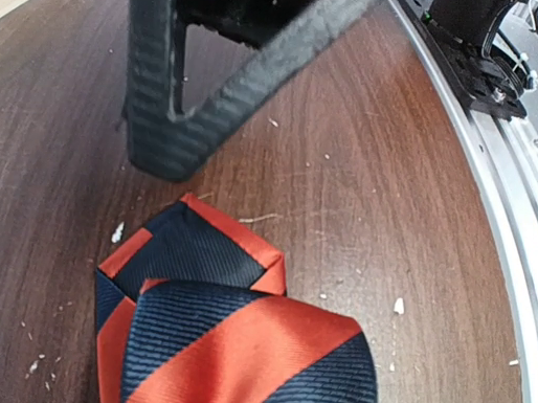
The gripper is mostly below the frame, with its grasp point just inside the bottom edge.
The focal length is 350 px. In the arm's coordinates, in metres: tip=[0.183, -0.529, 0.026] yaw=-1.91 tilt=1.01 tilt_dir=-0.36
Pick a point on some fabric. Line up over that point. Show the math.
Fabric: pixel (216, 363)
Where the gripper would land: (227, 395)
Offset right in the image ≈ -0.003 m
Offset up in the image ≈ 0.003 m
Image right, in the arm's axes = (cos(yaw), sin(yaw)) = (cos(-1.91), sin(-1.91)) = (-0.333, -0.943)
Image up, in the arm's axes = (-sin(yaw), cos(yaw)) = (0.943, -0.333)
Move = offset right * image right + offset up * image up = -0.003 * (-0.333, -0.943) + 0.003 * (0.943, -0.333) = (0.004, 0.002) m
New position = tip + move = (0.183, -0.529) + (0.004, 0.002) = (0.187, -0.527) m
Distance to move = sqrt(0.004^2 + 0.002^2) = 0.004 m
Already lined up (within 0.02 m)? 0.004 < 0.02, so yes
